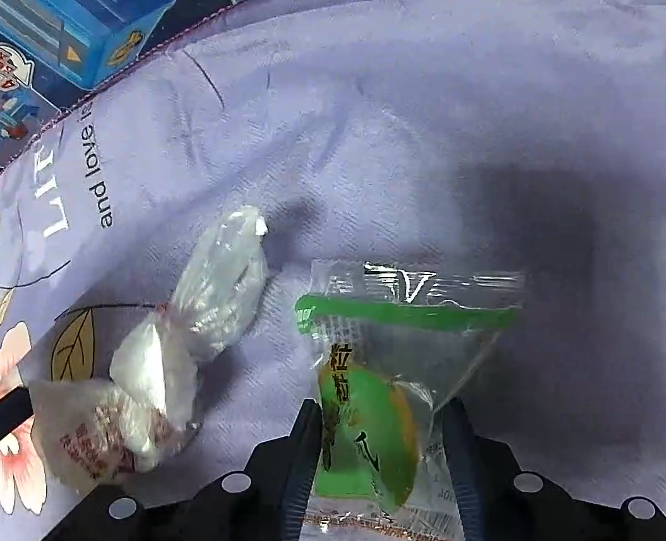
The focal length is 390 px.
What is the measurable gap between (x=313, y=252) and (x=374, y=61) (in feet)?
0.310

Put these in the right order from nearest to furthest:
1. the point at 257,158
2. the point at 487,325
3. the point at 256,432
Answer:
the point at 487,325
the point at 256,432
the point at 257,158

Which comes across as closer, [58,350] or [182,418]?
[182,418]

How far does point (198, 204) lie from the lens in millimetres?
186

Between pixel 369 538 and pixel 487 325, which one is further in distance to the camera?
pixel 369 538

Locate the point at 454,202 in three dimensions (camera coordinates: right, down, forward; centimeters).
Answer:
(4.5, -2.6, 13.9)

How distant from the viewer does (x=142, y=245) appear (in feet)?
0.638

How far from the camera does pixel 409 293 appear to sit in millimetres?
106

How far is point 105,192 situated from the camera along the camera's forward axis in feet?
0.680

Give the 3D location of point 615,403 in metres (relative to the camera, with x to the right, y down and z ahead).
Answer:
(0.094, 0.043, 0.099)

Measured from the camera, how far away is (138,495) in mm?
147

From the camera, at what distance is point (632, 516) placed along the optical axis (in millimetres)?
48

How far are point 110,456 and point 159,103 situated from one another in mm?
181

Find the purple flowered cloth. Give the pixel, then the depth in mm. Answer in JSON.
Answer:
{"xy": [577, 160], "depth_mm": 124}

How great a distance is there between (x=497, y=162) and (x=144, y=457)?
18.5 cm

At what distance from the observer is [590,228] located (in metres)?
0.118

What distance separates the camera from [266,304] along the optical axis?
5.79 inches

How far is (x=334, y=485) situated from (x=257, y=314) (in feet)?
0.229
